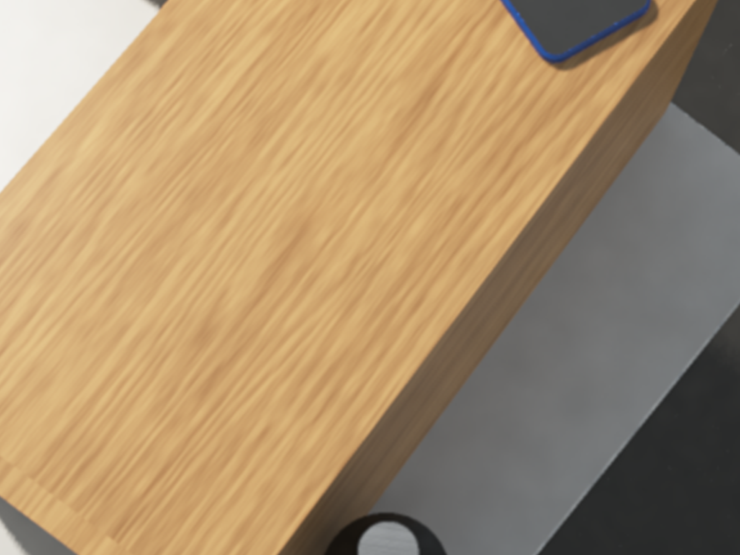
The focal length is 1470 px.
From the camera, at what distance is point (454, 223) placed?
812 mm

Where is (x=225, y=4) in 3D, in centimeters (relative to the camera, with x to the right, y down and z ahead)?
(-8.3, -15.6, 85.3)

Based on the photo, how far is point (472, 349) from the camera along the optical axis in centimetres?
96.8

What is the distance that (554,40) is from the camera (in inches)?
32.98

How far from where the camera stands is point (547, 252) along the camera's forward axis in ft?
3.309

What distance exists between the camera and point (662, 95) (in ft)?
3.383

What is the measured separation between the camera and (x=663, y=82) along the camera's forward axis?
0.987 m

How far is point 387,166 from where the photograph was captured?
0.822 m

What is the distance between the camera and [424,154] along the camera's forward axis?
2.706ft

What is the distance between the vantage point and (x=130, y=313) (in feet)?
2.611

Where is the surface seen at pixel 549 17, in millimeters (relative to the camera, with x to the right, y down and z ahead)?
(103, -149, 842)

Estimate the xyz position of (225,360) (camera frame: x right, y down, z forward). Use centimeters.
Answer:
(-7.7, 4.5, 78.8)
